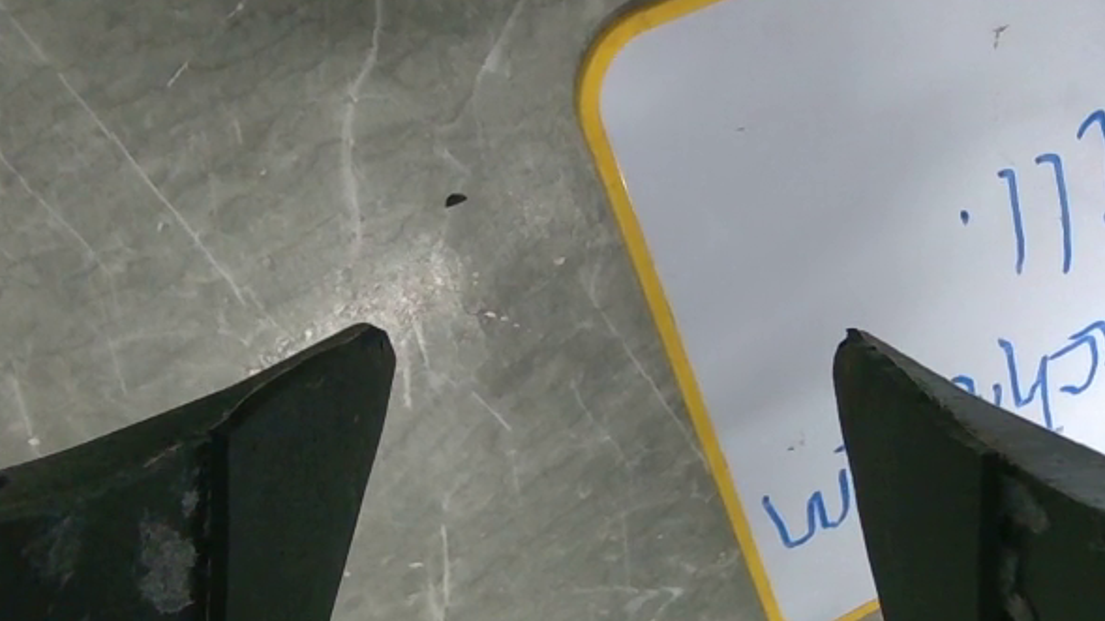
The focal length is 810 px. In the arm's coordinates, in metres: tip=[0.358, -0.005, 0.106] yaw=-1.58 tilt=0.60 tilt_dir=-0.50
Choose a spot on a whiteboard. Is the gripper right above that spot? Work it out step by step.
Whiteboard: pixel (1021, 134)
Where the gripper would land: (519, 193)
Offset right in the image ≈ 0.176 m
Offset up in the image ≈ 0.008 m
Image right, in the arm's axes = (cos(yaw), sin(yaw)) = (cos(-1.58), sin(-1.58)) = (-0.009, -1.000)
Image up, in the arm's axes = (-sin(yaw), cos(yaw)) = (1.000, -0.009)
Move = offset right × image right + offset up × image up = 0.176 × (-0.009, -1.000) + 0.008 × (1.000, -0.009) = (0.006, -0.176) m
Target = tip + move = (0.358, -0.005) + (0.006, -0.176) = (0.364, -0.181) m
Distance to move = √(0.006² + (-0.176)²) = 0.176 m
Lined up (within 0.02 m)? 0.176 ≥ 0.02, so no
